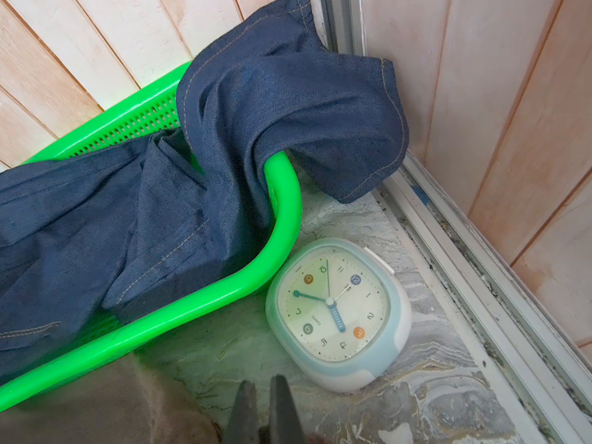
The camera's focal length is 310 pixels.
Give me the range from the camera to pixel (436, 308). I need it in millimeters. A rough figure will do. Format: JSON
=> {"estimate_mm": 251}
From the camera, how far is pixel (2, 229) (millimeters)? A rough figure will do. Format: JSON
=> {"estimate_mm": 309}
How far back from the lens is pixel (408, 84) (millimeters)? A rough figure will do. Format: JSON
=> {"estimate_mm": 318}
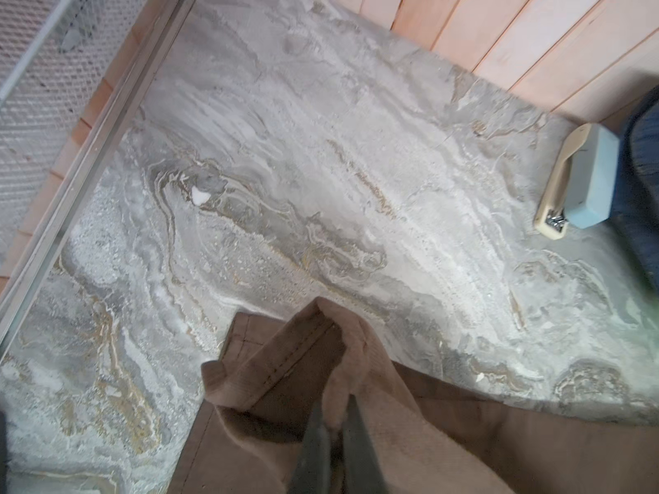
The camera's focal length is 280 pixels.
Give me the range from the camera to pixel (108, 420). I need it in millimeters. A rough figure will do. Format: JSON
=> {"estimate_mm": 270}
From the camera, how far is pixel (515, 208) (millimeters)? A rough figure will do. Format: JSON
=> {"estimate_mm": 373}
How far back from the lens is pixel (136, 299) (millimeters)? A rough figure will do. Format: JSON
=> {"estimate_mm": 291}
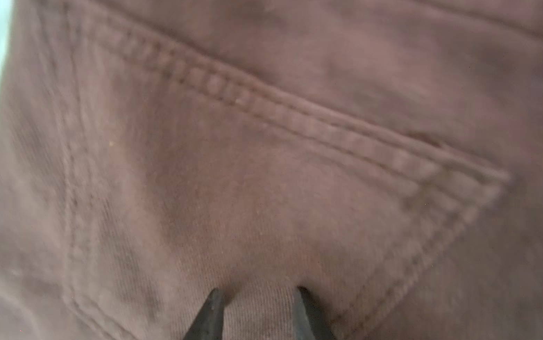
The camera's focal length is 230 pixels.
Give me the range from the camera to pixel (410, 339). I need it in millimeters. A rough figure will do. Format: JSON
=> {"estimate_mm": 90}
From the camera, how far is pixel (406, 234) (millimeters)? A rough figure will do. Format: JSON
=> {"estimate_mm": 87}
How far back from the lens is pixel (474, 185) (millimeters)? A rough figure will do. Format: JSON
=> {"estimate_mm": 78}
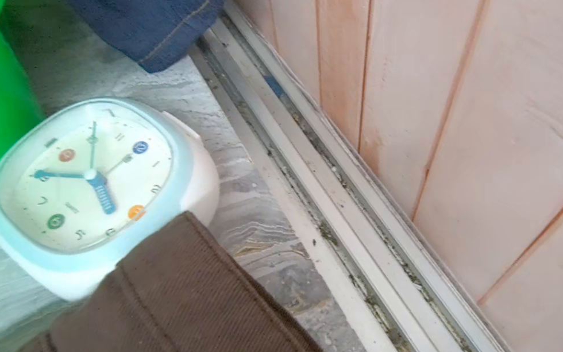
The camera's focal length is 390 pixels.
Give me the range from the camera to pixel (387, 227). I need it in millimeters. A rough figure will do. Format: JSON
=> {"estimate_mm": 263}
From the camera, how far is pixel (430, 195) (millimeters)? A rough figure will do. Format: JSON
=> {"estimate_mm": 228}
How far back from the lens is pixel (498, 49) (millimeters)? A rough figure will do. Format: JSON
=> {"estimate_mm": 142}
